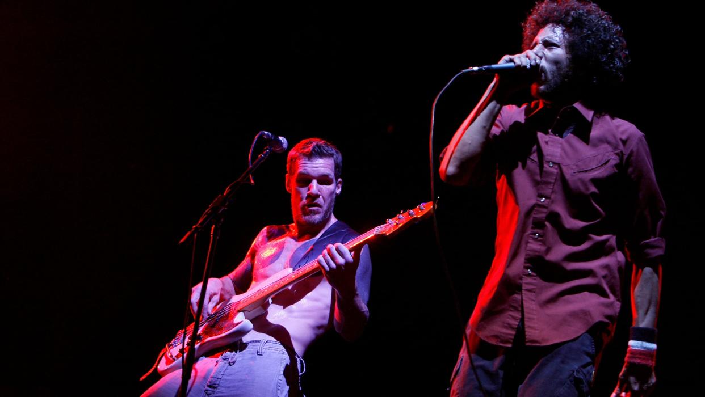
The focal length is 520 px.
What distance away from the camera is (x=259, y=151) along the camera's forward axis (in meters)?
3.04

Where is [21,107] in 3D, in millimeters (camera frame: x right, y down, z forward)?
(-2990, -822, 4652)

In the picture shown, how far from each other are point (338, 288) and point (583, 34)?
177cm

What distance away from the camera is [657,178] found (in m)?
3.50

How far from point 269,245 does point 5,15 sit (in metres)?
3.35

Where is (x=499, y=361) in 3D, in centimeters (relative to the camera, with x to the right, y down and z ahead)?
(52, 58, 183)

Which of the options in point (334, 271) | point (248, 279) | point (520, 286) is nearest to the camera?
point (520, 286)

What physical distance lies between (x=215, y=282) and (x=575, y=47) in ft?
8.56

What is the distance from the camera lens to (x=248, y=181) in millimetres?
2609

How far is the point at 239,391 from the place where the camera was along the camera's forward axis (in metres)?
2.77

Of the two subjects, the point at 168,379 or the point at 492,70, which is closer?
the point at 492,70

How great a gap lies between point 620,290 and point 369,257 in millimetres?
1715

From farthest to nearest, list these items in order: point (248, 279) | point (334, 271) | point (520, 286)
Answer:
point (248, 279)
point (334, 271)
point (520, 286)

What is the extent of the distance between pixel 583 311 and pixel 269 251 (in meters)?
2.34

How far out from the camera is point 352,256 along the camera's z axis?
9.34 ft

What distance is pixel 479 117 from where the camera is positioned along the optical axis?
2.06 metres

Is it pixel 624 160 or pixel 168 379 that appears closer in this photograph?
pixel 624 160

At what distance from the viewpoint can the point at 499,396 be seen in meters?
1.81

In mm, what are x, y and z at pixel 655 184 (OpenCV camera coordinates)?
(1176, -54, 1998)

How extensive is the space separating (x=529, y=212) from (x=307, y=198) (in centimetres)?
201

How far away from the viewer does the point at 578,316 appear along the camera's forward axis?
69.1 inches

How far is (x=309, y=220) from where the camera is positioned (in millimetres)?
3650

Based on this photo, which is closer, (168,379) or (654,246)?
(654,246)
